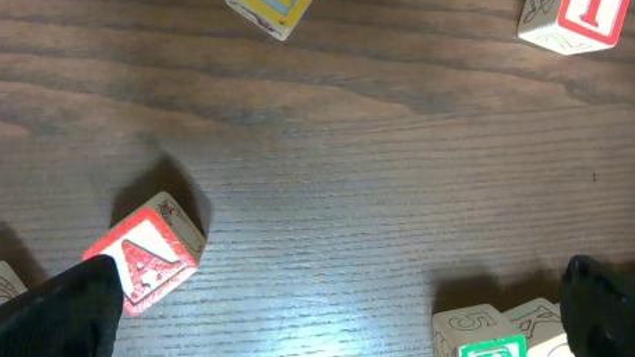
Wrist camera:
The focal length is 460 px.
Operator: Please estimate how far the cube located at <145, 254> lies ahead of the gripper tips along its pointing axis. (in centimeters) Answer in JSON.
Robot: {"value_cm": 5.3}
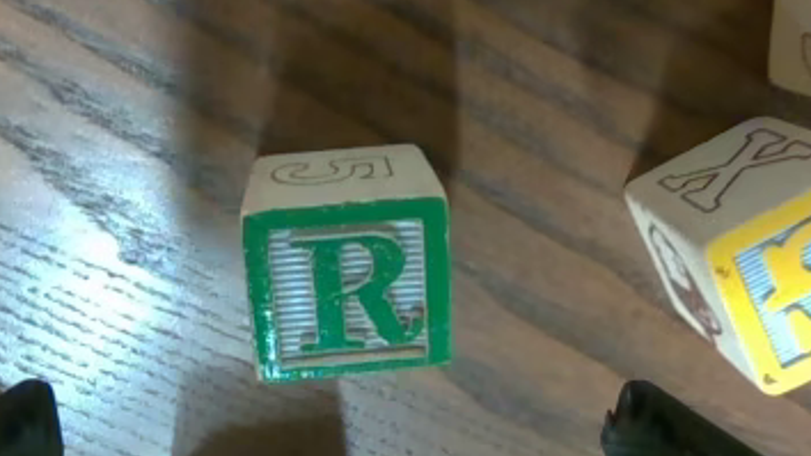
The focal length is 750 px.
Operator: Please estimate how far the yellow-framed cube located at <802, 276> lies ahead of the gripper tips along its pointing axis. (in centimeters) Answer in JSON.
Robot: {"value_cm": 2.2}
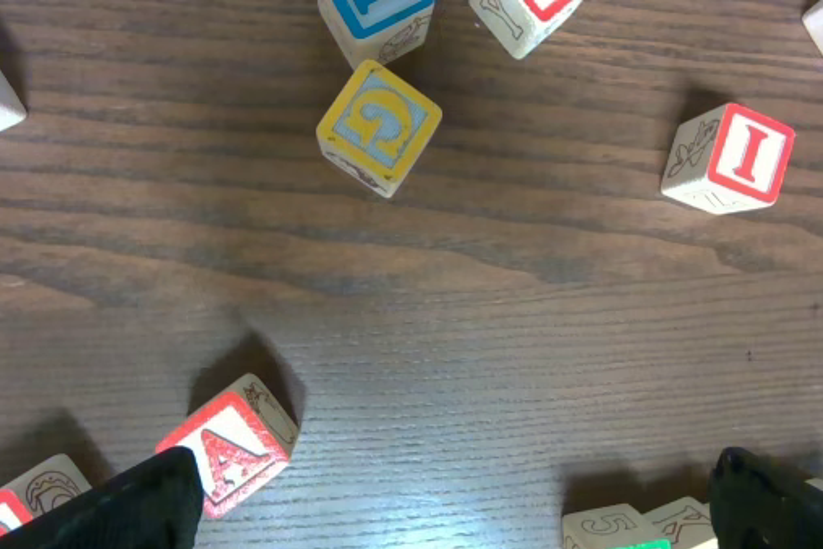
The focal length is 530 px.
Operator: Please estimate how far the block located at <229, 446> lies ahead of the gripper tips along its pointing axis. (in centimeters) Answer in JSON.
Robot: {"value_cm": 5.3}
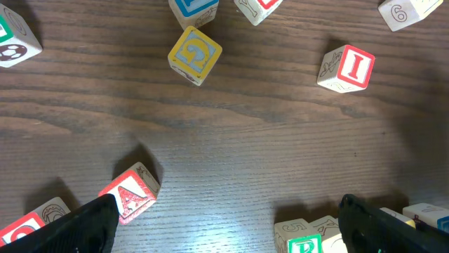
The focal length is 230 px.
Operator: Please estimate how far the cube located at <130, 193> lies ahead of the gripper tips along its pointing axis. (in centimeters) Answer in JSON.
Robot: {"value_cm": 5.3}
